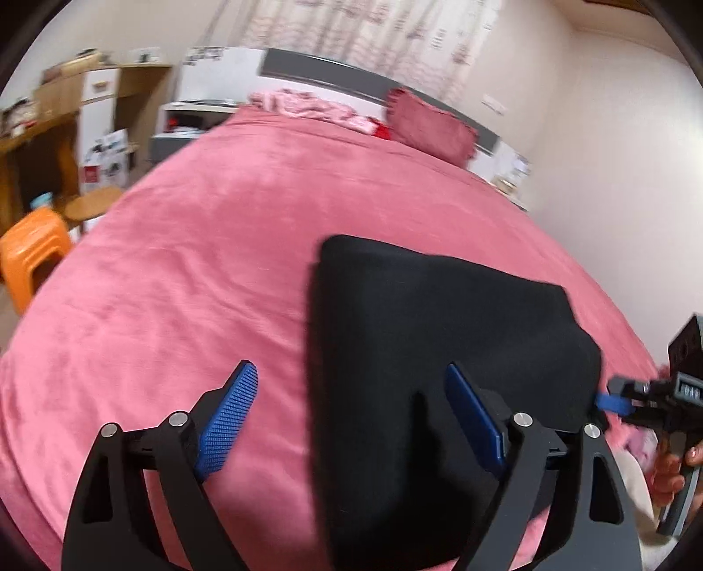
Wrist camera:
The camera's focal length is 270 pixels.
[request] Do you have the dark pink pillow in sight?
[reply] yes
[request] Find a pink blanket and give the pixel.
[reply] (198, 263)
